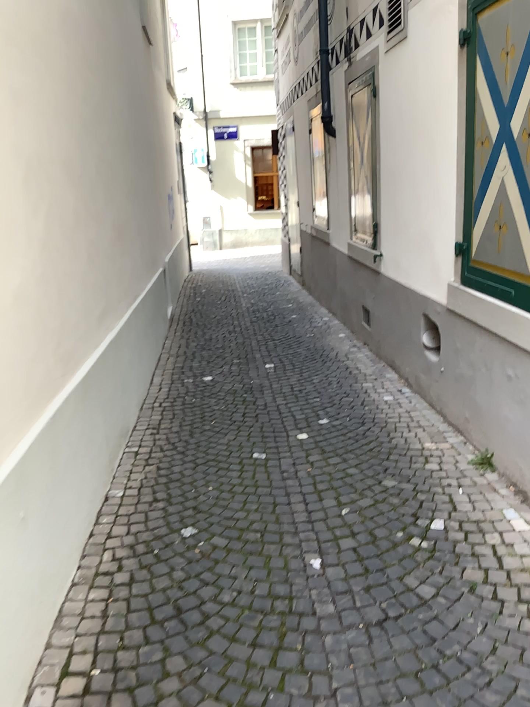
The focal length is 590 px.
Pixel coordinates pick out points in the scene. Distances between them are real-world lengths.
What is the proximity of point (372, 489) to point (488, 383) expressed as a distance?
2.81 ft

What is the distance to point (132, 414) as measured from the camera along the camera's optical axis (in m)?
4.08

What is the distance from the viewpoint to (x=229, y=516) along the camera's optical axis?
2895mm

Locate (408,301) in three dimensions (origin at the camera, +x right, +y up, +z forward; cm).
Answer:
(111, 34, 453)

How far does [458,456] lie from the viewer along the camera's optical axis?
10.9ft

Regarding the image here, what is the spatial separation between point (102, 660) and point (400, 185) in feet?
12.2

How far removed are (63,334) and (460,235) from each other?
2148mm

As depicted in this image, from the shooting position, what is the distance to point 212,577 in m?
2.42

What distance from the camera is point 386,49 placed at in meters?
4.49

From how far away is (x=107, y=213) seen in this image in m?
3.69

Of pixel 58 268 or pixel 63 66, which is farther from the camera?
pixel 63 66

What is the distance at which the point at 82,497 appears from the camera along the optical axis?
265 cm

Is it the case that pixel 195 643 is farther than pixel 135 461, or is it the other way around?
pixel 135 461

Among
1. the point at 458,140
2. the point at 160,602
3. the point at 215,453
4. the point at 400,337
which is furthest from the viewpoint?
the point at 400,337

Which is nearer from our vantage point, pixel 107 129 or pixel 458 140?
pixel 458 140

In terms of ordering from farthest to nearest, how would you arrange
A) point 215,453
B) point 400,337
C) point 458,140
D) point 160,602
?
1. point 400,337
2. point 215,453
3. point 458,140
4. point 160,602

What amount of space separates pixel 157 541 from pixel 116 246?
6.67 feet

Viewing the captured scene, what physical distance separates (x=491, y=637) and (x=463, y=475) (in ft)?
3.83

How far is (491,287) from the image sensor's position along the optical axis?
10.2 ft

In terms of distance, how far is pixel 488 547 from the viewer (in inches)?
98.5

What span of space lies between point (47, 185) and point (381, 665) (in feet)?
7.20

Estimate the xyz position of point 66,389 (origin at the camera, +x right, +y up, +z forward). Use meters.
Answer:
(-0.83, -0.18, 2.48)

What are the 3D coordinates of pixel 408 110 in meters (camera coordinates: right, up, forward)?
(1.01, 1.64, 4.11)
